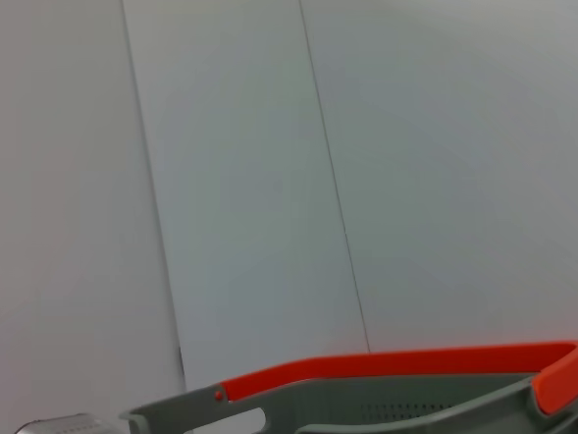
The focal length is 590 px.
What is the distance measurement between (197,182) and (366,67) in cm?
35.7

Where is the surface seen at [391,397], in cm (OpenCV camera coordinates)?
(10.7, 18.9, 62.6)

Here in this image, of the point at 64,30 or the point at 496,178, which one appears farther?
the point at 64,30

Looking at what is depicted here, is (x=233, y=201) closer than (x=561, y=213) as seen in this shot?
No

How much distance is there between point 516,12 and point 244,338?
0.541 m

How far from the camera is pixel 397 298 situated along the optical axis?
63.7 cm

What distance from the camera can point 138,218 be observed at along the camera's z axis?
0.969 m

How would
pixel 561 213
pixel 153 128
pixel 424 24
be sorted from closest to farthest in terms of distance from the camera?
pixel 561 213 → pixel 424 24 → pixel 153 128

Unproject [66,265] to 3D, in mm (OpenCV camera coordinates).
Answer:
(-329, 72, 883)

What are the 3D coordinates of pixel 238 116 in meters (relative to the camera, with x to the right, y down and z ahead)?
(-0.068, -0.138, 0.813)

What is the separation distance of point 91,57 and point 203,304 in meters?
0.443

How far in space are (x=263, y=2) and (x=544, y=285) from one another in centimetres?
48.1

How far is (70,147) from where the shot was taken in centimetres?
92.4

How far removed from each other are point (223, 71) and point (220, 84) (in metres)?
0.020

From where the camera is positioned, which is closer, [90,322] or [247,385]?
[247,385]

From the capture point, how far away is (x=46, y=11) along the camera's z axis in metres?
0.947

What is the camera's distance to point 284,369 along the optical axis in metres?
0.700

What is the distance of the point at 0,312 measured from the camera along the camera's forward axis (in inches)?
32.22

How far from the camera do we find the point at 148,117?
3.243ft

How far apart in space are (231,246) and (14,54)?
44.0cm

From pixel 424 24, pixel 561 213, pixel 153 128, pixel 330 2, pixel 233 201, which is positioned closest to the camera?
pixel 561 213

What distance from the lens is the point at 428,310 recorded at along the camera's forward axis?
23.92 inches

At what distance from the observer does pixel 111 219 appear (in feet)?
3.086
